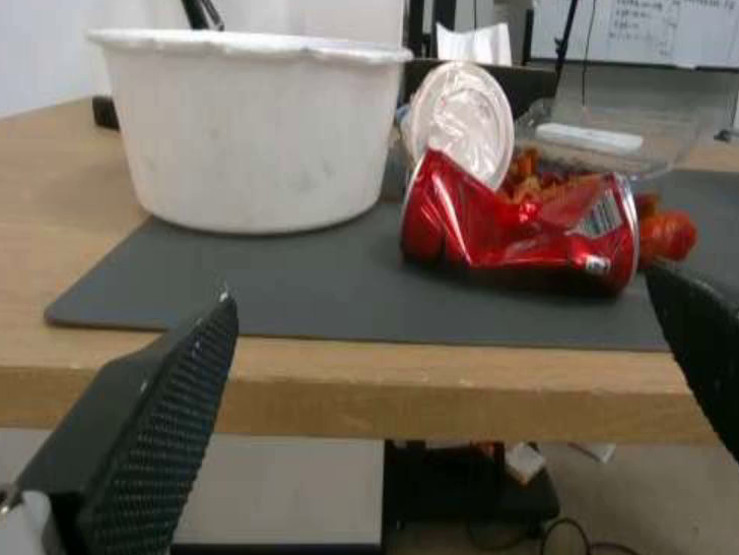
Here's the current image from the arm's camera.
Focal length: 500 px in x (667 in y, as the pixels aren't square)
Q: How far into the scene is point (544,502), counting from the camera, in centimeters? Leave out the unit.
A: 128.7
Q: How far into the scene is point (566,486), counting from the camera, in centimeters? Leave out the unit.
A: 138.1
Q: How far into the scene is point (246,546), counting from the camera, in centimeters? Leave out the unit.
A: 116.7
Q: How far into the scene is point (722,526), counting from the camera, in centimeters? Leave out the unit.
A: 128.9
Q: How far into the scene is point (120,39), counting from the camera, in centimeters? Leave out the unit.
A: 28.9
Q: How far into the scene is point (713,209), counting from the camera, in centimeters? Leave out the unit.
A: 45.3
